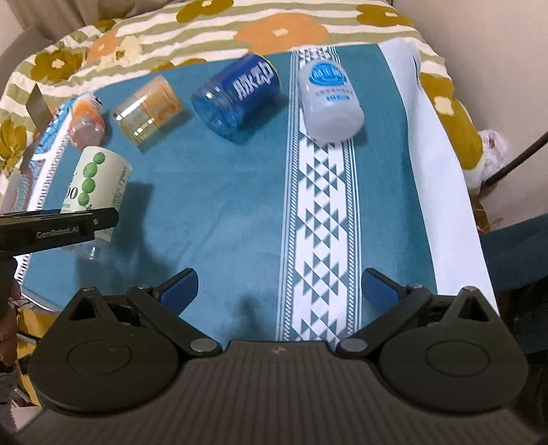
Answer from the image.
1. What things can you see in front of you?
I can see several cans and bottle-like containers on a blue table covering, a patterned cloth behind them, and dark gripper parts.
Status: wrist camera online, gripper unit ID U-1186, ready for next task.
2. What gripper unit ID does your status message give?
The gripper unit ID is U-1186.
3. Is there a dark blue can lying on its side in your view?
Yes, a dark blue can is lying on its side near the far edge of the table.
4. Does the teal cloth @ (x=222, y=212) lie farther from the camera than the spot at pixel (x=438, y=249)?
yes
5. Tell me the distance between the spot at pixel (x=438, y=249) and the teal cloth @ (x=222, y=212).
19.6 cm
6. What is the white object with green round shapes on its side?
It is a cylindrical container, which looks like a bottle or can.
